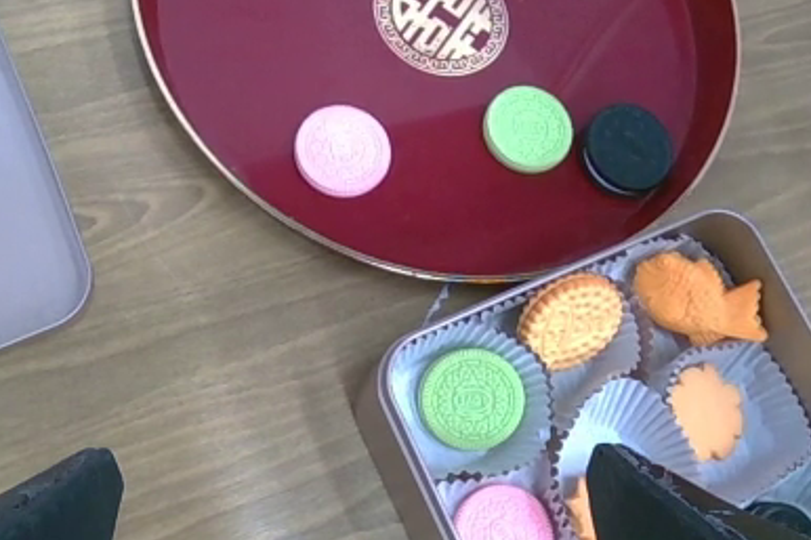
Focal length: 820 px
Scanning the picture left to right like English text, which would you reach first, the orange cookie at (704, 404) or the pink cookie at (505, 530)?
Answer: The pink cookie.
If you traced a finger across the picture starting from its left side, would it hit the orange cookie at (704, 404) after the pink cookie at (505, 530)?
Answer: Yes.
